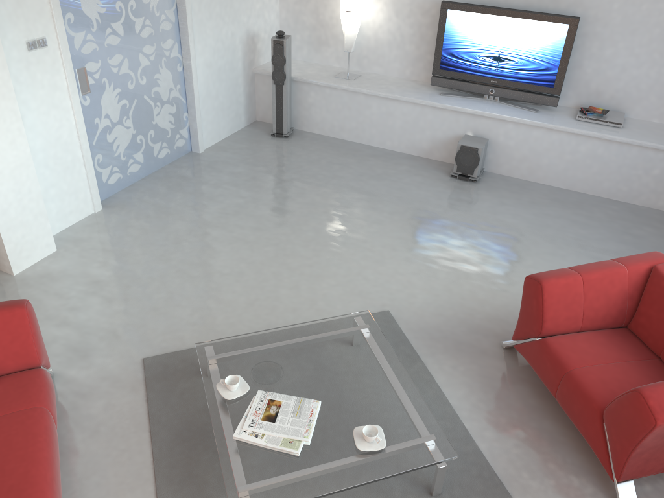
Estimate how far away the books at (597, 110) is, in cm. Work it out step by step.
Edge pixels: (586, 108), (608, 112)
Real size ~ 22.4 cm
Size in pixels = sqrt((608 - 586)**2 + (112 - 108)**2) = 22 px
Focal length ~ 580 px
Distance = focal length * real size / size in pixels = 580 * 22.4 / 22 = 590.5 cm
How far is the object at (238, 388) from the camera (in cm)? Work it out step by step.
Edge pixels: (220, 394), (244, 379)
Real size ~ 14.9 cm
Size in pixels = sqrt((244 - 220)**2 + (394 - 379)**2) = 28 px
Distance = focal length * real size / size in pixels = 580 * 14.9 / 28 = 308.6 cm
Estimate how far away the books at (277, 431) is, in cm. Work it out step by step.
Edge pixels: (244, 412), (313, 430)
Real size ~ 35.9 cm
Size in pixels = sqrt((313 - 244)**2 + (430 - 412)**2) = 71 px
Distance = focal length * real size / size in pixels = 580 * 35.9 / 71 = 293.3 cm
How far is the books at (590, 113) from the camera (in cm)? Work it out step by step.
Edge pixels: (579, 109), (603, 115)
Real size ~ 24.7 cm
Size in pixels = sqrt((603 - 579)**2 + (115 - 109)**2) = 25 px
Distance = focal length * real size / size in pixels = 580 * 24.7 / 25 = 573.0 cm
